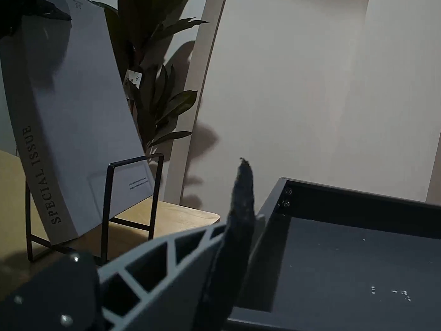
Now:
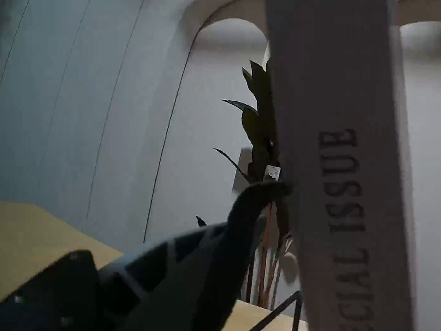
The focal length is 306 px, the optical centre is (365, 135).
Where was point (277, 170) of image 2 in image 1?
[138, 76]
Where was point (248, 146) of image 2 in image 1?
[113, 52]
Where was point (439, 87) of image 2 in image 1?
[317, 7]
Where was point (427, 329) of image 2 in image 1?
hidden
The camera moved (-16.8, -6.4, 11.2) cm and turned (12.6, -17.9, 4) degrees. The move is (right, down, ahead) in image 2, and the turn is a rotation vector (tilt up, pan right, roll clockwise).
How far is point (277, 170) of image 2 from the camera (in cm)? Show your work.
In image 1: (138, 76)
Lens distortion: too large to triangulate
Depth by eye ≈ 142.4 cm
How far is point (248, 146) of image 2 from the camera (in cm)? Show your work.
In image 1: (113, 52)
Lens distortion: too large to triangulate
Depth by eye ≈ 169.8 cm
